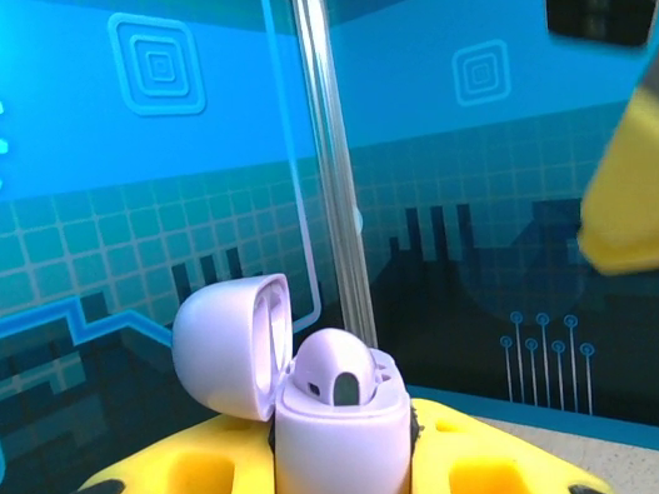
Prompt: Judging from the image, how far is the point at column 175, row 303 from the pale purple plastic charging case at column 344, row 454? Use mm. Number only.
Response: 570

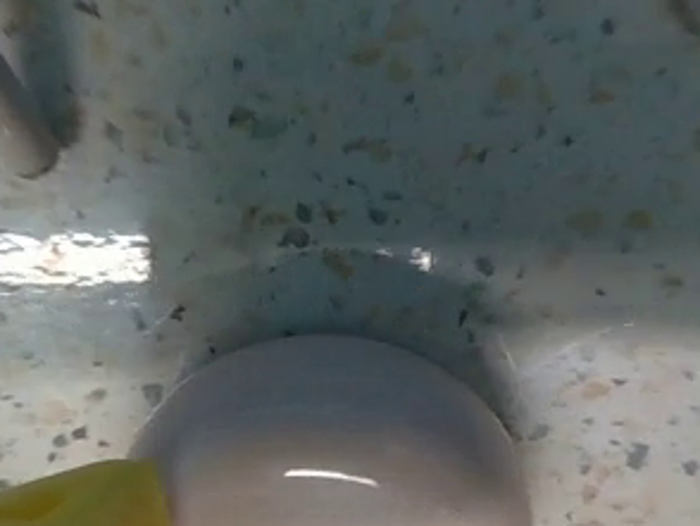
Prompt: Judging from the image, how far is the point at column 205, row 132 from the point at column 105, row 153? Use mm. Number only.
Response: 12

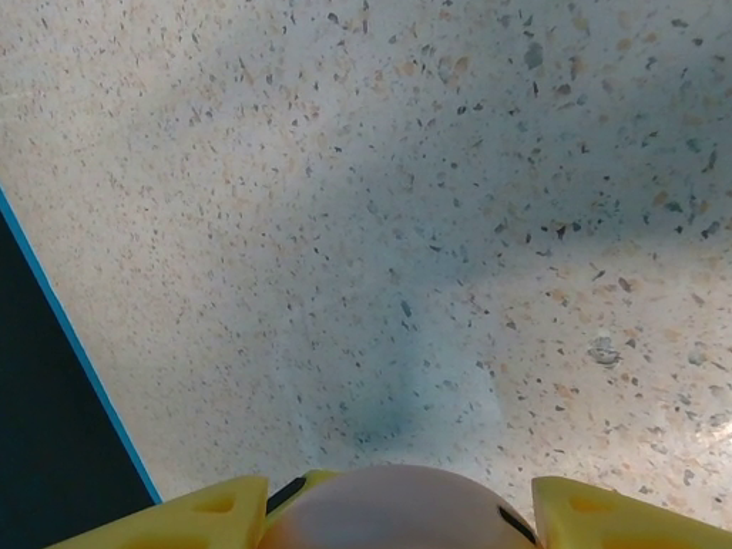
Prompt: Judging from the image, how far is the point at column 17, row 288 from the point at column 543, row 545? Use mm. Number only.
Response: 556

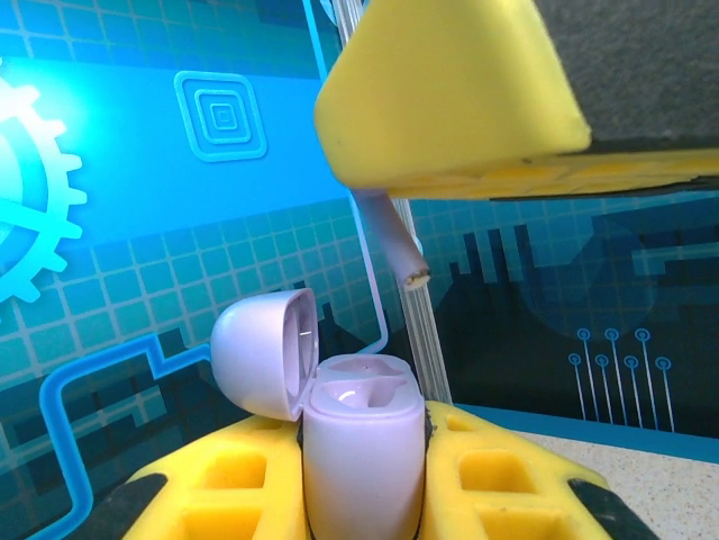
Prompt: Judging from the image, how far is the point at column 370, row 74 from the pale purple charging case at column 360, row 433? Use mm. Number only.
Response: 53

